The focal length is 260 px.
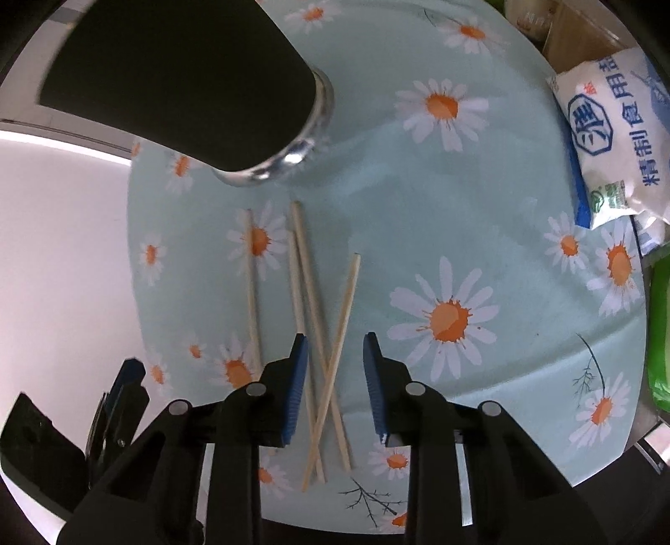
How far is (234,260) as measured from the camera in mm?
180

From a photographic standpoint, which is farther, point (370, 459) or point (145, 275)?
point (145, 275)

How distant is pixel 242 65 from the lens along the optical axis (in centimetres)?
8.6

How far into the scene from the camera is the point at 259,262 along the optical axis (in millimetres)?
172

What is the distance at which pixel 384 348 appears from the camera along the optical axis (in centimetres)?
14.4

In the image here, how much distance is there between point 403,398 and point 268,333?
0.117m

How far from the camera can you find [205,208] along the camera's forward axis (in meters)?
0.192

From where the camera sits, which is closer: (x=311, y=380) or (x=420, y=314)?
(x=420, y=314)

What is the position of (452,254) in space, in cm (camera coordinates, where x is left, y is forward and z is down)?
(-6.5, 13.0, -1.3)

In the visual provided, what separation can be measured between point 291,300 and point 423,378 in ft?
0.313

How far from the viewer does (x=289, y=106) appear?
0.128m

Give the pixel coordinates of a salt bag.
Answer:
[616,138]

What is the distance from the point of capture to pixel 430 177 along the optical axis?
13.2cm

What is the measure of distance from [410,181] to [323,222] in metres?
0.058

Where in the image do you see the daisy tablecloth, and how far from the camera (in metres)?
[481,209], 0.122 metres

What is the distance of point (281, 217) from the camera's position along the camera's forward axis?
166 mm

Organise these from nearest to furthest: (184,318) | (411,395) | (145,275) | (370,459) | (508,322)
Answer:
1. (411,395)
2. (508,322)
3. (370,459)
4. (184,318)
5. (145,275)

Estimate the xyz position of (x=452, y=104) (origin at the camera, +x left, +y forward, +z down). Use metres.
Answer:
(-0.077, 0.123, -0.111)

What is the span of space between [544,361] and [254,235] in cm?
20.8
